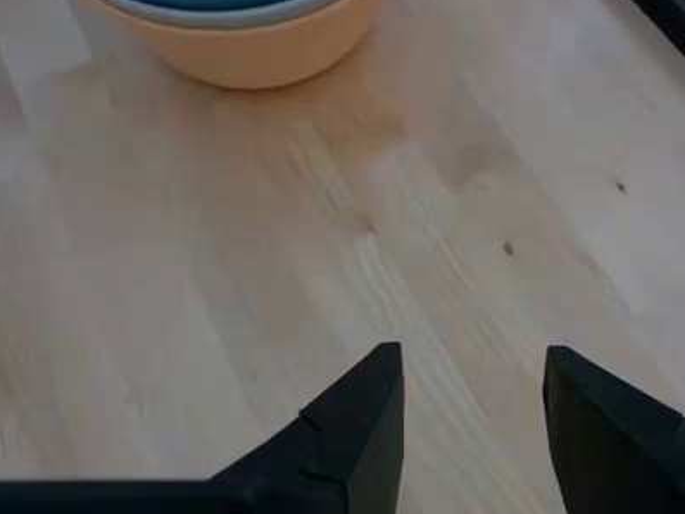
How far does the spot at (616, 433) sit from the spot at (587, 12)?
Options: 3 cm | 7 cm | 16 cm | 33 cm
33 cm
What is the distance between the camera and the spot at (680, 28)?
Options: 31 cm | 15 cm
31 cm
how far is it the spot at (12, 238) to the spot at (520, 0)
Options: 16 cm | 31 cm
31 cm
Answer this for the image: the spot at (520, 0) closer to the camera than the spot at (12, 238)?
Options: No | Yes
No
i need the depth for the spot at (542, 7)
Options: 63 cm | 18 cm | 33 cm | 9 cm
33 cm
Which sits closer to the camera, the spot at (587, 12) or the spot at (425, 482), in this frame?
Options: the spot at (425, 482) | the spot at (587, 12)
the spot at (425, 482)
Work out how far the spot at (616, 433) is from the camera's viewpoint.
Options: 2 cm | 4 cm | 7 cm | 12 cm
7 cm
